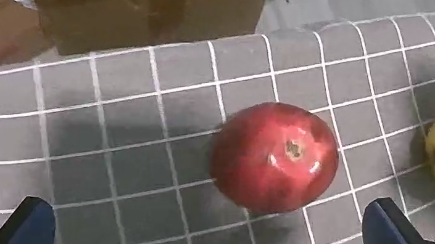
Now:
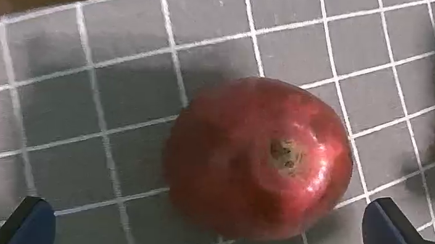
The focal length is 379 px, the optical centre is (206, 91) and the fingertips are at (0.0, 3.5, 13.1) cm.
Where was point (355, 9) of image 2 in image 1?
[346, 56]
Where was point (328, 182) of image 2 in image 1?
[321, 168]
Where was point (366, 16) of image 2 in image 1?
[354, 62]
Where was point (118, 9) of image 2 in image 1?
[177, 53]
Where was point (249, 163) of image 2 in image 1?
[271, 154]
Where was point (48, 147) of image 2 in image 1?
[125, 148]
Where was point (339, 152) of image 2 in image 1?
[329, 149]
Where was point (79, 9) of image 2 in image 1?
[151, 51]
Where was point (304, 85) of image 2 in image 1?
[308, 110]
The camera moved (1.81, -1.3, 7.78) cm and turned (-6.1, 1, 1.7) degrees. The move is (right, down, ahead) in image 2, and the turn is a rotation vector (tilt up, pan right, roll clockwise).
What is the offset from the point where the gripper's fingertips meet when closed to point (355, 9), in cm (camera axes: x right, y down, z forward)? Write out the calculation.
Same point in image 1: (346, 56)
Lens distortion: too large to triangulate
Depth ≈ 19.7 cm
Right of the camera ≈ 8.3 cm
Down from the camera ≈ -4.6 cm
From the fingertips = (right, down, depth) - fingertips = (8.3, -4.6, 19.7) - (0.0, 3.5, 13.1) = (8.3, -8.1, 6.6) cm
Between the fingers? no
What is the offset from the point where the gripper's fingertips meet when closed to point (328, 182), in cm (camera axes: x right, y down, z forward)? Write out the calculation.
Same point in image 1: (321, 168)
Lens distortion: large, but it mostly cancels out here
With the camera's turn undone = (321, 168) rotated by (6.1, -1, -1.7) degrees = (314, 123)
Disparity in y = 123 - 182 = -59 px
Pixels from centre = 123 - 91 = 32 px
Depth = (focal length * move down - pixels from centre * move ahead) / disparity = (379 * (-1.3) - 32 * 7.78) / (-59) = (-492.7 - 248.96) / (-59) = -741.66 / (-59) = 12.6 cm
Right of the camera ≈ 4.3 cm
Down from the camera ≈ 3.2 cm
From the fingertips = (right, down, depth) - fingertips = (4.3, 3.2, 12.6) - (0.0, 3.5, 13.1) = (4.3, -0.3, -0.5) cm
Between the fingers? maybe
